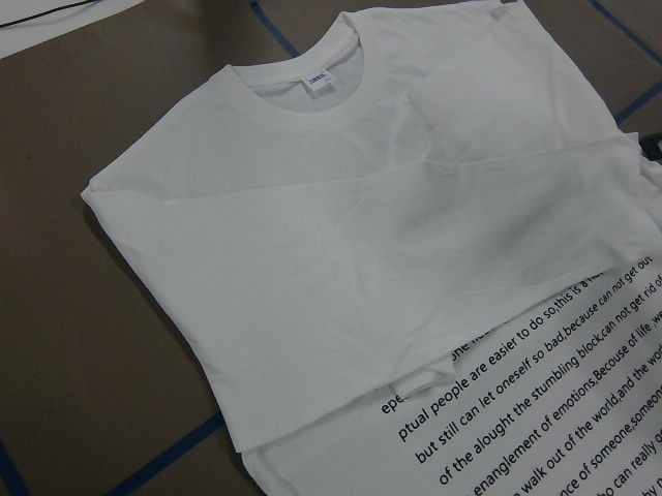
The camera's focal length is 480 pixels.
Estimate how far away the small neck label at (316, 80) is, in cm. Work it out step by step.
Physical size ≈ 3.1 cm
Edge pixels: (305, 85), (331, 74)
Size in pixels = √((331 - 305)² + (85 - 74)²) = 28 px
Distance from the camera = focal length · physical size / size in pixels = 480 · 3.1 / 28 = 53.1 cm
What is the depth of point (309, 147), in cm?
46.9
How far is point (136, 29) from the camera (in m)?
0.494
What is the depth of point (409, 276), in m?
0.427
